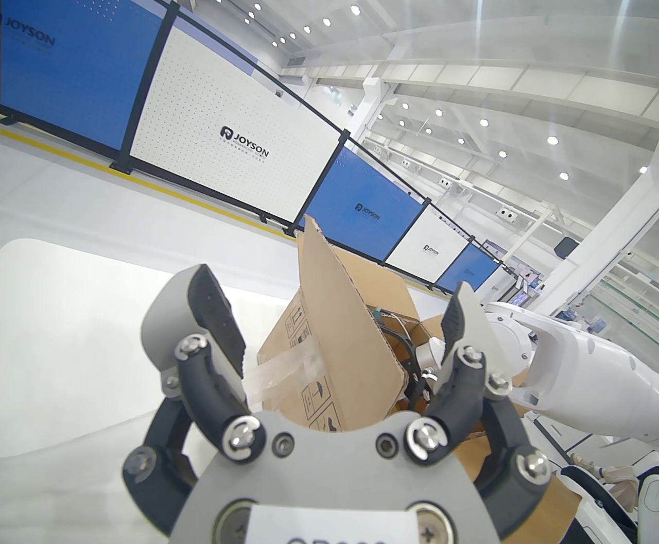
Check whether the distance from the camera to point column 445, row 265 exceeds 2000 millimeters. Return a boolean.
true
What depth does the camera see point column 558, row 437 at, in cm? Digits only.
215.9
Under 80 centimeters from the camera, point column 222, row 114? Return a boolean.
false
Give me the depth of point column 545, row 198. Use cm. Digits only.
763.0
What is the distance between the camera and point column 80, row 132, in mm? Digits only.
1566
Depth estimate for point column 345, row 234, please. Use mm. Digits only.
2957
